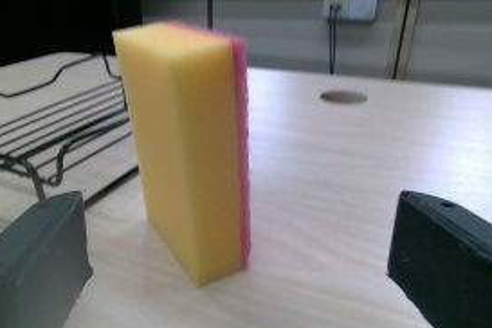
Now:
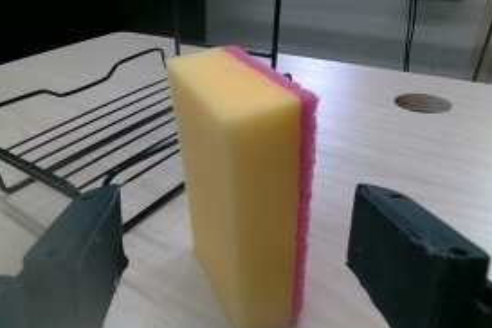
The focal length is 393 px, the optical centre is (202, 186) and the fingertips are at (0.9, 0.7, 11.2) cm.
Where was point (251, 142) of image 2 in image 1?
[194, 76]
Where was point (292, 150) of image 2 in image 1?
[229, 87]
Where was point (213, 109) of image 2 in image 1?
[158, 51]
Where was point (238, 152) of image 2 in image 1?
[184, 84]
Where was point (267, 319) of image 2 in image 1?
[220, 265]
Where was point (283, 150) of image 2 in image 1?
[221, 86]
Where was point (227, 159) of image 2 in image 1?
[174, 93]
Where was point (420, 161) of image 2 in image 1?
[347, 140]
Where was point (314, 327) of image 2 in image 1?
[262, 267]
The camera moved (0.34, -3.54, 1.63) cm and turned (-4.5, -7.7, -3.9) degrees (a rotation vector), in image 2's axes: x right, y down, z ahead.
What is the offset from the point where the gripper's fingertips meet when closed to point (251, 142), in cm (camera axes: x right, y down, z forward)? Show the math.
In image 1: (194, 76)
Lens distortion: small
Without the rotation = (194, 76) rotated by (4.5, 7.7, 3.9) degrees = (256, 42)
Shift in y = 42 − 142 = -100 px
Pixels from centre = 42 − 186 = -144 px
Depth = (focal length × move down − pixels from centre × move ahead) / shift = (393 × (-3.54) − (-144) × 1.63) / (-100) = (-1391.22 − (-234.72)) / (-100) = -1156.5 / (-100) = 11.6 cm
Right of the camera = (x − centre x) × depth / focal length = (251 − 202) × 11.6 / 393 = 1.4 cm
Down from the camera = (y − centre y) × depth / focal length = (142 − 186) × 11.6 / 393 = -1.3 cm
Offset = (right, down, depth) − fingertips = (1.4, -1.3, 11.6) − (0.9, 0.7, 11.2) = (0.5, -2.0, 0.4) cm
Between the fingers? maybe
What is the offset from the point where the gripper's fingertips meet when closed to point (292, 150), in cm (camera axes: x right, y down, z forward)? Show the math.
In image 1: (229, 87)
Lens distortion: small
Without the rotation = (229, 87) rotated by (4.5, 7.7, 3.9) degrees = (292, 55)
Shift in y = 55 − 150 = -95 px
Pixels from centre = 55 − 186 = -131 px
Depth = (focal length × move down − pixels from centre × move ahead) / shift = (393 × (-3.54) − (-131) × 1.63) / (-95) = (-1391.22 − (-213.53)) / (-95) = -1177.69 / (-95) = 12.4 cm
Right of the camera = (x − centre x) × depth / focal length = (292 − 202) × 12.4 / 393 = 2.8 cm
Down from the camera = (y − centre y) × depth / focal length = (150 − 186) × 12.4 / 393 = -1.1 cm
Offset = (right, down, depth) − fingertips = (2.8, -1.1, 12.4) − (0.9, 0.7, 11.2) = (1.9, -1.8, 1.2) cm
Between the fingers? no
